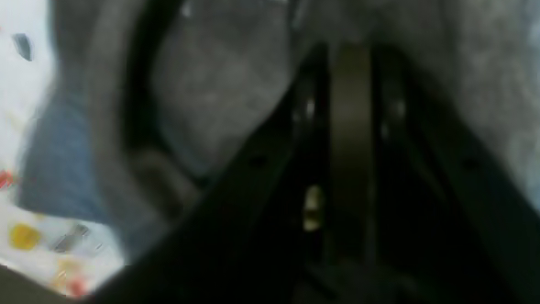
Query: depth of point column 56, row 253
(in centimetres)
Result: 22.8 cm
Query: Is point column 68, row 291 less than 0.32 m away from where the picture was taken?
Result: yes
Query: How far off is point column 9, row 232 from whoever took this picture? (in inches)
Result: 9.3 in
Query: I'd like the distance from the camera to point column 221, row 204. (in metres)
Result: 0.077 m
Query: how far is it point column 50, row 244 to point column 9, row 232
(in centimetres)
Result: 2.1 cm
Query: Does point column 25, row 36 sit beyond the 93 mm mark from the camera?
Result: yes
